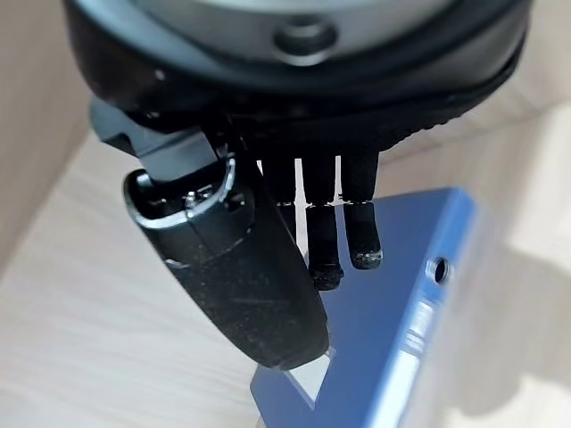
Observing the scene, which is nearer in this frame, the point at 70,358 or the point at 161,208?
the point at 161,208

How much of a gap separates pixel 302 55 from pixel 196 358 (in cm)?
37.4

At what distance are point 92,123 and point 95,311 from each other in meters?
0.318

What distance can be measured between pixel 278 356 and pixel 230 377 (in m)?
0.333

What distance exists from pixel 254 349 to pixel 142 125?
64 millimetres

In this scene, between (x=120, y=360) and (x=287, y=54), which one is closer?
(x=287, y=54)

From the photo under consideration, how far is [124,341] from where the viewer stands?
0.315m

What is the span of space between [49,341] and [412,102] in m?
0.392

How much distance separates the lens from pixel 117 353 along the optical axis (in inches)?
12.31

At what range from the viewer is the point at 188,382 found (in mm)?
342

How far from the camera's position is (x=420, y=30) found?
4.9 centimetres

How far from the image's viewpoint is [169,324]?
12.97 inches

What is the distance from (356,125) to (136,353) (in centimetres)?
36.0

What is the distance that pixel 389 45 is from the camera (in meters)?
0.050

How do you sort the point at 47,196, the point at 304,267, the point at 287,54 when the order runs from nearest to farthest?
the point at 287,54 < the point at 304,267 < the point at 47,196

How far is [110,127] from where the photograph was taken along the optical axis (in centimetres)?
6.0

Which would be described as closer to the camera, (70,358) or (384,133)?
(384,133)

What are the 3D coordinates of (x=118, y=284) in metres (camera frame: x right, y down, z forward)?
(-0.188, 0.072, 0.311)

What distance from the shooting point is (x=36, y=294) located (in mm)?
285

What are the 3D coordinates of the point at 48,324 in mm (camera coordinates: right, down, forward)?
(-249, 109, 289)

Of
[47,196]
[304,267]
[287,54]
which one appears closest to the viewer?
[287,54]

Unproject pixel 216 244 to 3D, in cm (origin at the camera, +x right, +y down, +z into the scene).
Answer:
(-1.4, 0.5, 5.7)

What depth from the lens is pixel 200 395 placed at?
0.349 metres
